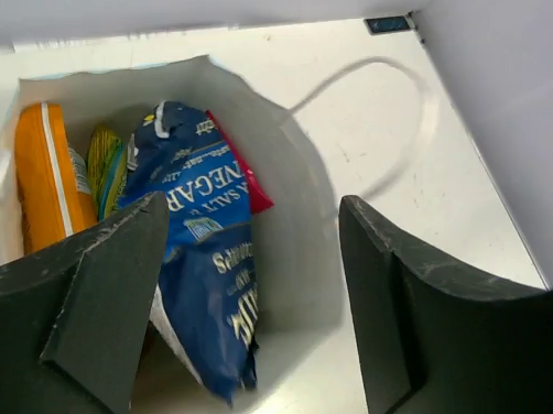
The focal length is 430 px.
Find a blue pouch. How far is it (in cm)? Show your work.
Position in the image: (205, 309)
Endpoints: (158, 106), (237, 388)
Size in the image = sqrt((237 - 158)^2 + (388 - 106)^2) = 293 px
Real size ≈ 17.3 cm
Depth = focal length * real size / size in the image = 430 * 17.3 / 293 = 25.4 cm
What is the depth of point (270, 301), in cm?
32.2
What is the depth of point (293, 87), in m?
0.638
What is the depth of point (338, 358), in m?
0.519
